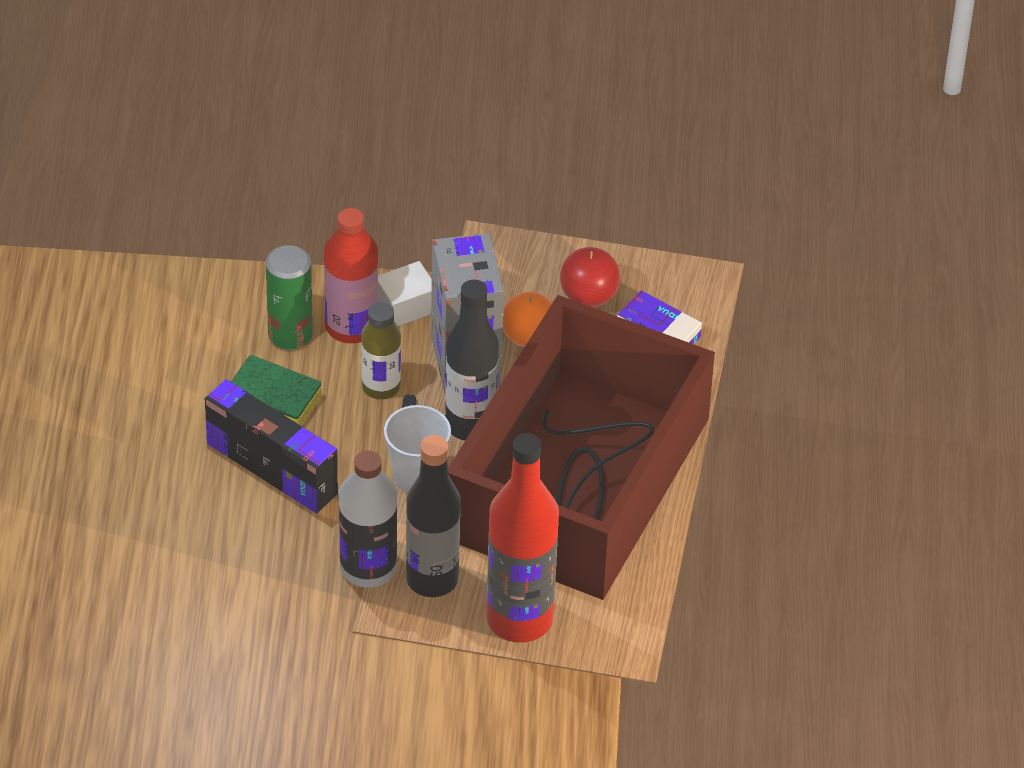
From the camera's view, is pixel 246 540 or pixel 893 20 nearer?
pixel 246 540

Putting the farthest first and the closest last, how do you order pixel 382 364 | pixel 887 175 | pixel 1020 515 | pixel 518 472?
pixel 887 175 → pixel 1020 515 → pixel 382 364 → pixel 518 472

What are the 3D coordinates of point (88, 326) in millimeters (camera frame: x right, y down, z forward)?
(-506, -69, 4800)

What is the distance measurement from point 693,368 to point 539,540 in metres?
0.358

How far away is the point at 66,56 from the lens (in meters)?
6.286

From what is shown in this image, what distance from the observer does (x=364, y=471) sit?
442.0cm

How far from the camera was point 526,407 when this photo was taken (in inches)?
184.27

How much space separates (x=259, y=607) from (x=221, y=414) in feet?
0.789

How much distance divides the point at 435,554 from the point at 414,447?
21.2cm

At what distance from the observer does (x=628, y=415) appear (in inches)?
185.89

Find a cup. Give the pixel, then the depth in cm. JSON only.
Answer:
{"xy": [408, 439], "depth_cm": 464.7}

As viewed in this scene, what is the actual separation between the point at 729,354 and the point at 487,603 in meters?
1.485

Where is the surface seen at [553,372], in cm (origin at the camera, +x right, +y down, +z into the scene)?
(4.9, -1.4, 473.8)

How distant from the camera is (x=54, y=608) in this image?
177.99 inches

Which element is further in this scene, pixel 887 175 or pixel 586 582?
pixel 887 175

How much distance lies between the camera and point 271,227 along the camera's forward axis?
19.870 feet

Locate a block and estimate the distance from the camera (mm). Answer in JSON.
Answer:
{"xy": [406, 292], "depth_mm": 4790}

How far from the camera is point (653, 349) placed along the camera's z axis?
465.8 centimetres

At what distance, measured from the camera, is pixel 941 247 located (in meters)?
6.063
